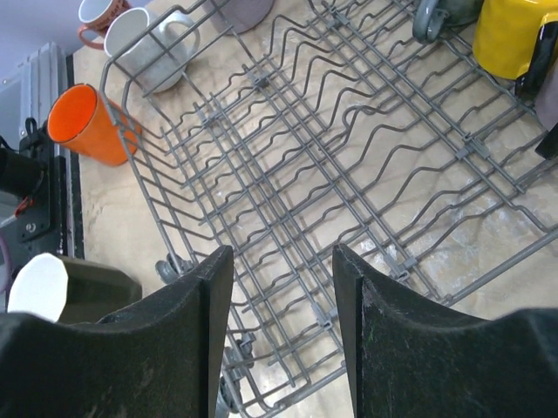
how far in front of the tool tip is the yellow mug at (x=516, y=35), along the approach Roughly 0.214 metres.
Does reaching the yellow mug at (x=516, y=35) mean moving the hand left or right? For the yellow mug at (x=516, y=35), it's right.
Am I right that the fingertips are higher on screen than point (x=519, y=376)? Yes.
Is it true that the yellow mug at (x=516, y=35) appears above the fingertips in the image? Yes.
